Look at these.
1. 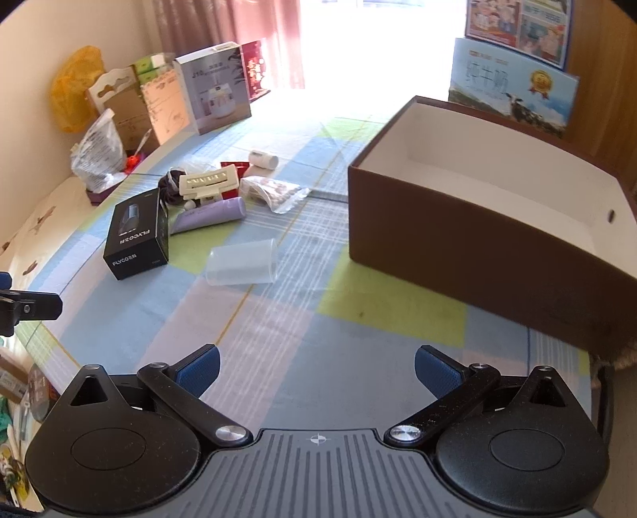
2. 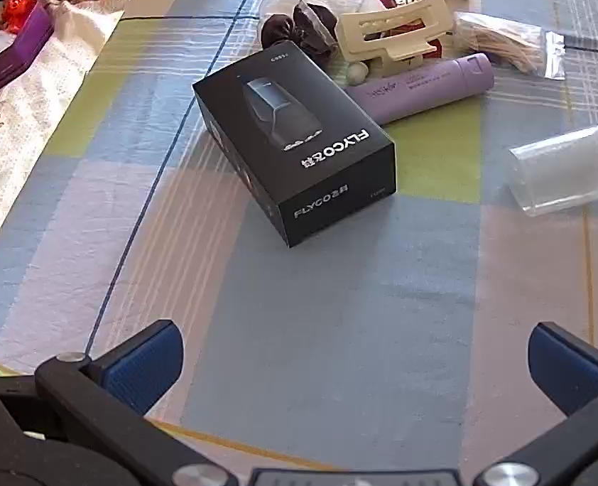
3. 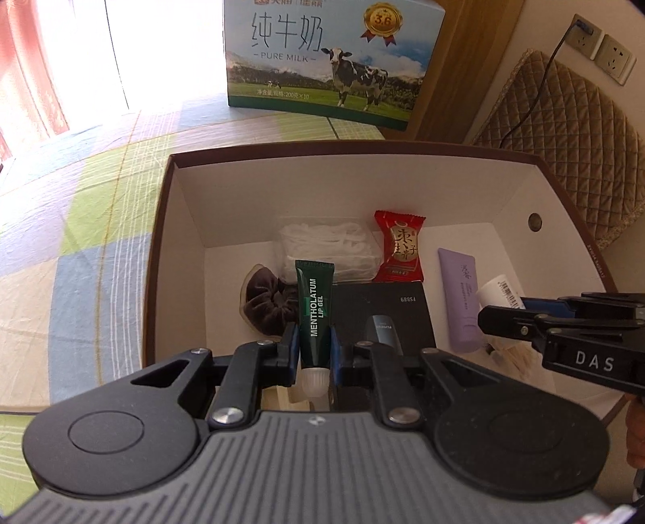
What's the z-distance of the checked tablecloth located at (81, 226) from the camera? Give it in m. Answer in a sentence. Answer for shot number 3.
The distance between the lens and the checked tablecloth located at (81, 226) is 0.269 meters.

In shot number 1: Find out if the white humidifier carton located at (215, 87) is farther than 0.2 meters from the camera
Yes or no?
yes

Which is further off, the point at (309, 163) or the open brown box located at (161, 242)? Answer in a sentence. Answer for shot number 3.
Depth comparison of the point at (309, 163) and the open brown box located at (161, 242): the farther is the point at (309, 163).

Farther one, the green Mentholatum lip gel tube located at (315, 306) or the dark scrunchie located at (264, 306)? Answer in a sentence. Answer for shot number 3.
Of the two, the green Mentholatum lip gel tube located at (315, 306) and the dark scrunchie located at (264, 306), the farther is the dark scrunchie.

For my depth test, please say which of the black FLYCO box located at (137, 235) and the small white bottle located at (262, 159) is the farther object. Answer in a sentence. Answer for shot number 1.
Of the black FLYCO box located at (137, 235) and the small white bottle located at (262, 159), the one sitting further away is the small white bottle.

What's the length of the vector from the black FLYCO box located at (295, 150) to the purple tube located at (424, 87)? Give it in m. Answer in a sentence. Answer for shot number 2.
The distance of the black FLYCO box located at (295, 150) from the purple tube located at (424, 87) is about 0.114 meters.

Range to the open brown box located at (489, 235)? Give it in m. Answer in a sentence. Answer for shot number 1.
The open brown box located at (489, 235) lies at roughly 0.203 meters from the camera.

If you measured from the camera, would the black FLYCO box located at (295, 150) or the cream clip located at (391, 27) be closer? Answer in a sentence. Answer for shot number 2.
Of the cream clip located at (391, 27) and the black FLYCO box located at (295, 150), the one nearer the lens is the black FLYCO box.

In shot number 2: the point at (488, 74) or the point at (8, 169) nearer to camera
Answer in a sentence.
When the point at (488, 74) and the point at (8, 169) are compared by distance to the camera, the closer is the point at (488, 74).

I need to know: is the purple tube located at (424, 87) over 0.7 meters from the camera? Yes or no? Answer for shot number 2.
no

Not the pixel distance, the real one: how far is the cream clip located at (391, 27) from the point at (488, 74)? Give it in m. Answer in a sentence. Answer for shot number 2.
The cream clip located at (391, 27) and the point at (488, 74) are 0.080 meters apart.

